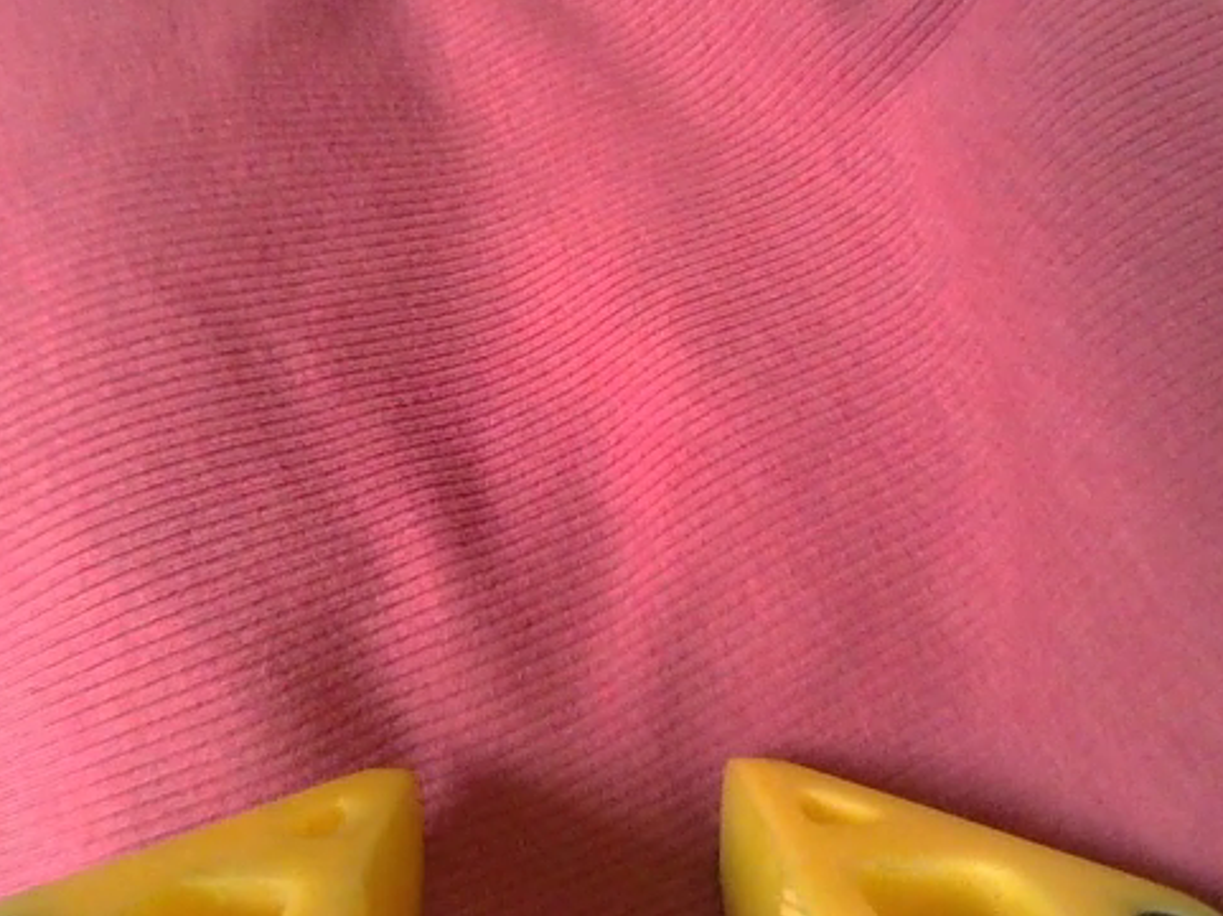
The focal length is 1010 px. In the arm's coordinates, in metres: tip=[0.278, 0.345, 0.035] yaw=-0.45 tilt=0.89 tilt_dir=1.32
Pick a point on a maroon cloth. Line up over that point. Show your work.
Maroon cloth: pixel (560, 321)
Where the gripper would land: (576, 820)
Gap right in the image ≈ 0.001 m
Gap up in the image ≈ 0.054 m
Image right, in the arm's axes = (cos(yaw), sin(yaw)) = (cos(-0.45), sin(-0.45)) = (0.900, -0.435)
Image up, in the arm's axes = (-sin(yaw), cos(yaw)) = (0.435, 0.900)
Move = gap right * image right + gap up * image up = 0.001 * (0.900, -0.435) + 0.054 * (0.435, 0.900) = (0.024, 0.048) m
New position = tip + move = (0.278, 0.345) + (0.024, 0.048) = (0.302, 0.393) m
Distance to move = sqrt(0.024^2 + 0.048^2) = 0.054 m
Lined up to begin with (within 0.02 m)? 0.054 >= 0.02, so no
